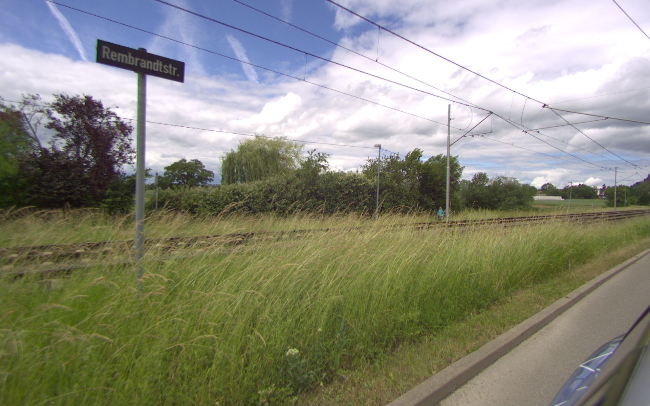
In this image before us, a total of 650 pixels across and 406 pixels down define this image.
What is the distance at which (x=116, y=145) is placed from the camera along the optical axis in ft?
57.4

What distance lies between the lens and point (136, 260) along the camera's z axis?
25.0 feet

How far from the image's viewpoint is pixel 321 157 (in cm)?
2577

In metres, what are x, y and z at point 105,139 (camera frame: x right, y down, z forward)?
(-10.82, -2.88, 16.89)

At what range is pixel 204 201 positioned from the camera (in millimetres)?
20679

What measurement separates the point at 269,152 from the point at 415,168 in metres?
25.3

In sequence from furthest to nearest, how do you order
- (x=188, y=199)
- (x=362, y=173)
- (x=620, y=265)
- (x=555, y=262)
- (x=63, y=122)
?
(x=362, y=173) → (x=188, y=199) → (x=63, y=122) → (x=620, y=265) → (x=555, y=262)

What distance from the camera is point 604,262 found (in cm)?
787

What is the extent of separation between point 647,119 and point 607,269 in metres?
15.6

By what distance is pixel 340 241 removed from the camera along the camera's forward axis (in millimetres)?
4926

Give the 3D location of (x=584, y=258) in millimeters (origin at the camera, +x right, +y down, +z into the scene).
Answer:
(6160, 1339, 7842)

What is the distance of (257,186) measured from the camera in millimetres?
23301

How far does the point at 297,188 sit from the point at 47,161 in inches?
574

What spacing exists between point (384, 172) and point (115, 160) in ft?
73.1

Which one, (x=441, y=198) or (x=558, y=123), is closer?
(x=558, y=123)

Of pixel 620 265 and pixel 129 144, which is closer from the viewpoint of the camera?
pixel 620 265

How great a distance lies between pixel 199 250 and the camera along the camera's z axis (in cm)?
894

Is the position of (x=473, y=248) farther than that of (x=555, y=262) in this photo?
No

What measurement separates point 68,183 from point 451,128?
24.2m

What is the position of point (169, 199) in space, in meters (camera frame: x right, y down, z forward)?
(-8.92, 0.00, 19.77)

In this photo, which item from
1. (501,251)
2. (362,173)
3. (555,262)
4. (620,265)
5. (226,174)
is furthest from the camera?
(226,174)

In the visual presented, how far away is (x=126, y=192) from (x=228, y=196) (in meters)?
5.71

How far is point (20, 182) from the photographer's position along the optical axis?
14.9 meters
